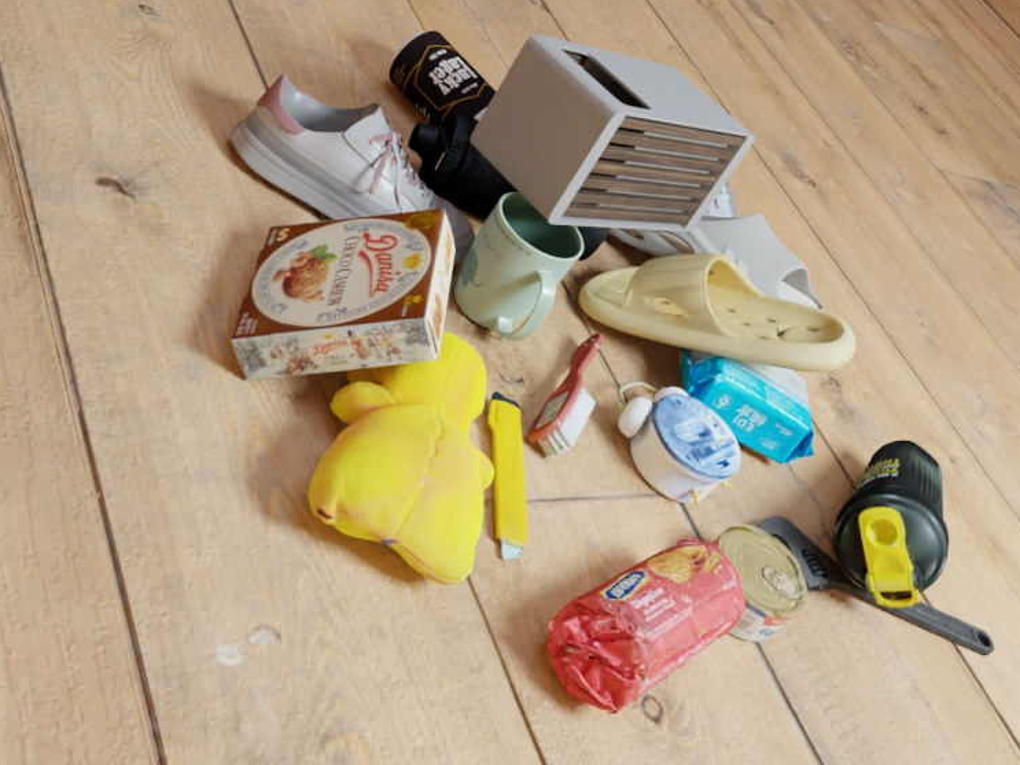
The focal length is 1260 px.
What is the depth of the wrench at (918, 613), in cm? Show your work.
Edges: (757, 523), (987, 655)
Real size across the view ≈ 23.5 cm
Size in pixels = √((987 - 757)² + (655 - 523)²) = 265 px
Depth = focal length · real size / size in pixels = 1260 · 23.5 / 265 = 111.7 cm
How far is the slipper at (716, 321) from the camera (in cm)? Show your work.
Edges: (583, 284), (856, 345)
Real size across the view ≈ 26.1 cm
Size in pixels = √((856 - 583)² + (345 - 284)²) = 280 px
Depth = focal length · real size / size in pixels = 1260 · 26.1 / 280 = 117.5 cm
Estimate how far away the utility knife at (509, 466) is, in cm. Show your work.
Edges: (501, 394), (514, 559)
Real size across the view ≈ 12.8 cm
Size in pixels = √((514 - 501)² + (559 - 394)²) = 166 px
Depth = focal length · real size / size in pixels = 1260 · 12.8 / 166 = 97.2 cm
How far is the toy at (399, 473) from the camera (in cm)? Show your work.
Edges: (450, 332), (450, 584)
Real size across the view ≈ 18.0 cm
Size in pixels = 584 - 332 = 252 px
Depth = focal length · real size / size in pixels = 1260 · 18.0 / 252 = 90.0 cm
